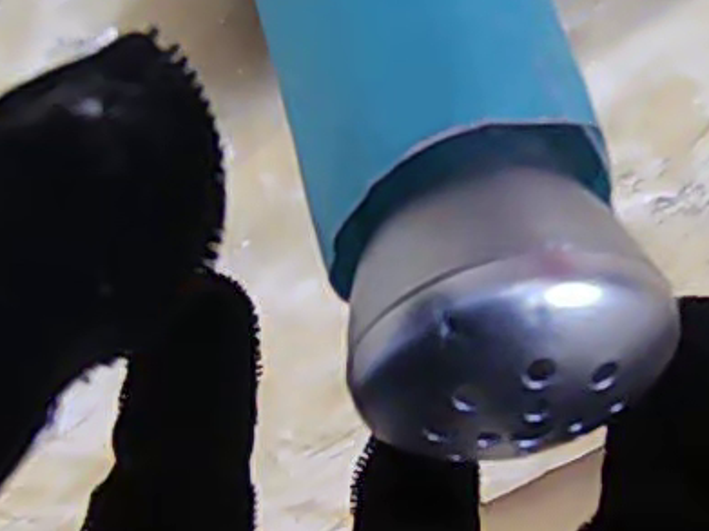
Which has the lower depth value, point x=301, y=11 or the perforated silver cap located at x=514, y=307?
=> the perforated silver cap located at x=514, y=307
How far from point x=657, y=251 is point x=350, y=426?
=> 10.9 centimetres
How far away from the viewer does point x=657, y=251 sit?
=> 26.4 centimetres
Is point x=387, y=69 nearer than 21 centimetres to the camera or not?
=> yes
